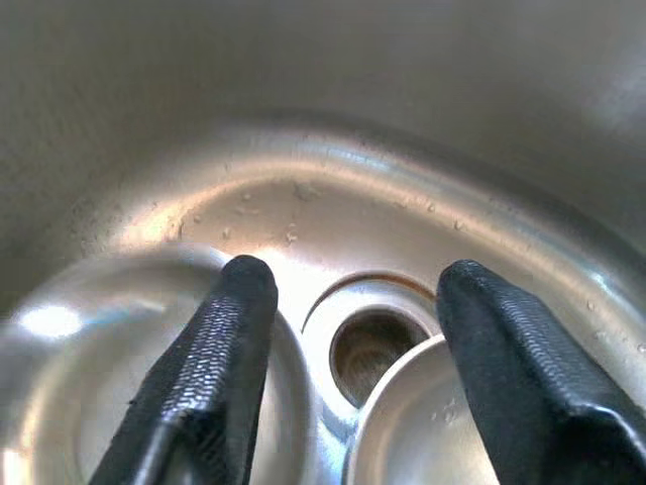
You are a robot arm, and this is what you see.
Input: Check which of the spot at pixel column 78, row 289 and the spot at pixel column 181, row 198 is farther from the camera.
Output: The farther one is the spot at pixel column 181, row 198.
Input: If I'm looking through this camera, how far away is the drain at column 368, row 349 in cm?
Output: Close to 27.4 cm.
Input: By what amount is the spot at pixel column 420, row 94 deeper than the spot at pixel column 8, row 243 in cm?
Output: Close to 5.5 cm.
